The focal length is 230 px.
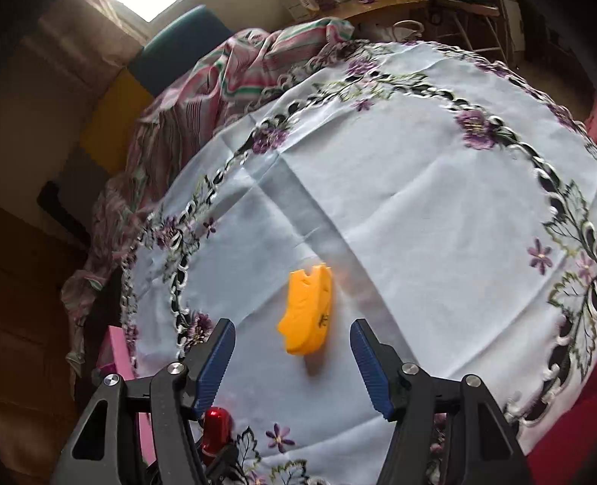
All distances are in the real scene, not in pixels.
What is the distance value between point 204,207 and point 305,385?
0.274 m

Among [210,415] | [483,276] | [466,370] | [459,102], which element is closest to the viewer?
[466,370]

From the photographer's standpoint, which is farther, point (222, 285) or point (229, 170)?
point (229, 170)

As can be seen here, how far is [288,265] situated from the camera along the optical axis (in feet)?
0.696

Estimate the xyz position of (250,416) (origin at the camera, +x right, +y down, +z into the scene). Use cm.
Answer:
(-4.2, 15.5, 16.2)

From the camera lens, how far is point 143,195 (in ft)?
1.868

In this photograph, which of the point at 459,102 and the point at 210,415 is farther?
the point at 459,102

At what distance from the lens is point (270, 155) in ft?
0.960

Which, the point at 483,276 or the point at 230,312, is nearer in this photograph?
the point at 483,276

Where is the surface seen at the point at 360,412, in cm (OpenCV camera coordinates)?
(4.5, 11.9, 12.7)

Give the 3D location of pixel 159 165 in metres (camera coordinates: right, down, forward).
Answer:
(-0.367, -0.213, 0.518)

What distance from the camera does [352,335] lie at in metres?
0.109

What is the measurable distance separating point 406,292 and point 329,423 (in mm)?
114

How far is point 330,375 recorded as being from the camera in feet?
0.497

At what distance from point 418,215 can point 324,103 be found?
0.221 m

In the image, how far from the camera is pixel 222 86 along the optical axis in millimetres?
371

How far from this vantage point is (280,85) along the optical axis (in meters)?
0.357

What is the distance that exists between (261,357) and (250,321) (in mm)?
37

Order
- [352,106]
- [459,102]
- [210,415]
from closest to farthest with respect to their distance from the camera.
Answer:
[210,415] < [459,102] < [352,106]

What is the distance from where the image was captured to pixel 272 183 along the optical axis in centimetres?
26.7

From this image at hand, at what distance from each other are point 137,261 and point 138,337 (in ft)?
0.517

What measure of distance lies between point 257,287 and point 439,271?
0.162m

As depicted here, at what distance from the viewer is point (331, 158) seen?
0.787ft
